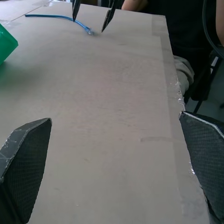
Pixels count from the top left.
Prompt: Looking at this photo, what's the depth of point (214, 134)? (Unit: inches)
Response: Somewhere near 2.9 inches.

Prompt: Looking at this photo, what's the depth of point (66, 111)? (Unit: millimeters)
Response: It's 218 millimeters away.

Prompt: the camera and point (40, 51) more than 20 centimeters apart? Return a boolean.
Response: True

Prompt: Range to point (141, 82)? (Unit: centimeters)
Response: The depth is 28.6 centimeters.

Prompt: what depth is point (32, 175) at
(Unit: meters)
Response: It's about 0.071 meters away.

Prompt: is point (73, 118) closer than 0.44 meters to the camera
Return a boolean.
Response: True

